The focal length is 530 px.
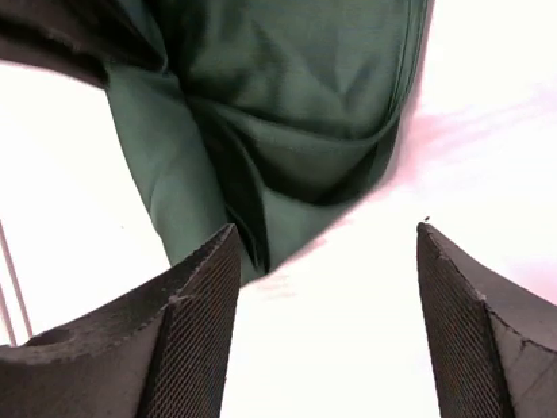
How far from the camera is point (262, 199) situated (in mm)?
232

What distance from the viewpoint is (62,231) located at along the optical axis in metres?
0.304

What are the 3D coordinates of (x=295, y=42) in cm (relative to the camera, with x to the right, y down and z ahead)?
(0.7, -7.0, 22.0)

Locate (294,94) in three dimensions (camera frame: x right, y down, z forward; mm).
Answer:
(7, -49, 223)

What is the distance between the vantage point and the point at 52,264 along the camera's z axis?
1.024 ft

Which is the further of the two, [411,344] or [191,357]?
[411,344]

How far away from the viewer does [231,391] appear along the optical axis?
267 millimetres

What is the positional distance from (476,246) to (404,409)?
0.078 metres

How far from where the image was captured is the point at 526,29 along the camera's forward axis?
0.583 feet

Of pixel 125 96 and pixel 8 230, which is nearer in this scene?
pixel 125 96

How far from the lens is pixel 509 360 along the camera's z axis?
0.239ft

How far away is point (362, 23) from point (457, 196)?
0.079 m

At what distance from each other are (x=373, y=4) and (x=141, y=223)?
15.7 centimetres

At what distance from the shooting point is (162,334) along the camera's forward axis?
3.47 inches

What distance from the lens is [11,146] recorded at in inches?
12.31

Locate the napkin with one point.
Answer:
[296, 48]

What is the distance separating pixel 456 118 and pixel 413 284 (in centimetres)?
7.0

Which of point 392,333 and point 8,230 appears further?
point 8,230
